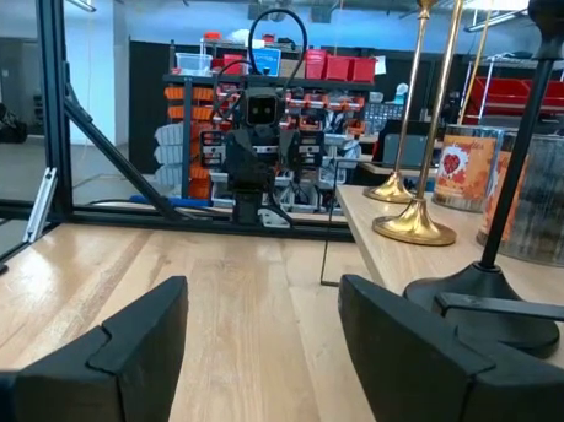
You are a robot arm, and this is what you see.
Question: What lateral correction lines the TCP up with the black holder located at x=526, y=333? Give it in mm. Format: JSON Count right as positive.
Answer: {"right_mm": 127}

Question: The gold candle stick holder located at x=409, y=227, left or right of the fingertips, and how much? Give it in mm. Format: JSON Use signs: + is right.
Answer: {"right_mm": 141}

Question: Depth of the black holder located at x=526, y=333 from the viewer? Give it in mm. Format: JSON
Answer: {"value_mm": 180}

